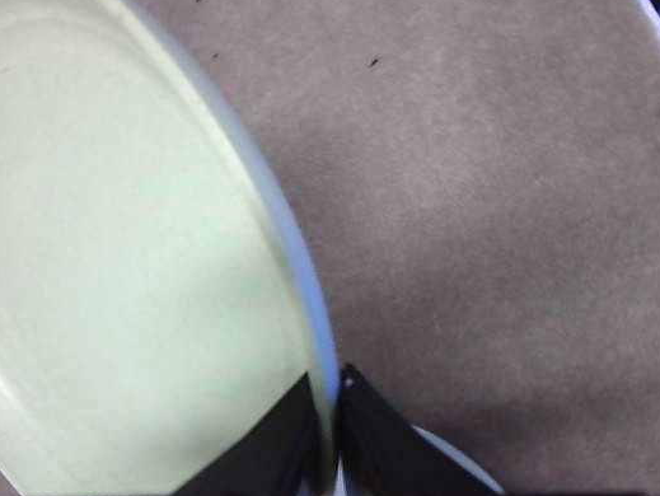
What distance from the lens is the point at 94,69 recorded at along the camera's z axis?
133mm

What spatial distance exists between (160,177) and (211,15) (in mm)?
344

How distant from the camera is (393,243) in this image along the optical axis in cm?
32.8

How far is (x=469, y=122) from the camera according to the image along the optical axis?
0.991 feet

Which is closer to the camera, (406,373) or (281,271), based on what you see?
(281,271)

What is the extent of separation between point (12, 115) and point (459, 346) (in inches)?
8.90

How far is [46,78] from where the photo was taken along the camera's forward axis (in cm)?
14.2

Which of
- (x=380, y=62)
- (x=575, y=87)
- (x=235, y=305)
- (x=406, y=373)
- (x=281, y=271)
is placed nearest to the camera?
(x=281, y=271)

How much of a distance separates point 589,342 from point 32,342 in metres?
0.227

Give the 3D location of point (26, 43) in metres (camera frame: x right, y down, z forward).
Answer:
(-0.072, -0.048, 0.139)

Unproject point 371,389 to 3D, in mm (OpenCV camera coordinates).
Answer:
(8, 29, 115)

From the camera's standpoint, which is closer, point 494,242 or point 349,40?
point 494,242

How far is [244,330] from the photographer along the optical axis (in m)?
0.144

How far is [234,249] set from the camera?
0.442ft

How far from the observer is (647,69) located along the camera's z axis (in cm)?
25.1

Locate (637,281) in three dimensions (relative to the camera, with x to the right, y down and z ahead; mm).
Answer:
(132, 15, 249)

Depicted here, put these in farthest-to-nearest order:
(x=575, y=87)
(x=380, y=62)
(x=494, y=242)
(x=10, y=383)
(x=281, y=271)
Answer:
(x=380, y=62), (x=494, y=242), (x=575, y=87), (x=10, y=383), (x=281, y=271)

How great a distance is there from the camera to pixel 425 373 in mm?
310

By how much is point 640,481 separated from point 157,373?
0.207 metres

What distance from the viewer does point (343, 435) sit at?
0.354 feet

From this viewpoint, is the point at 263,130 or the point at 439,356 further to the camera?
the point at 263,130

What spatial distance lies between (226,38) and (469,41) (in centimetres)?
19.8

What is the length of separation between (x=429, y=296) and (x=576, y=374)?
8.3 cm
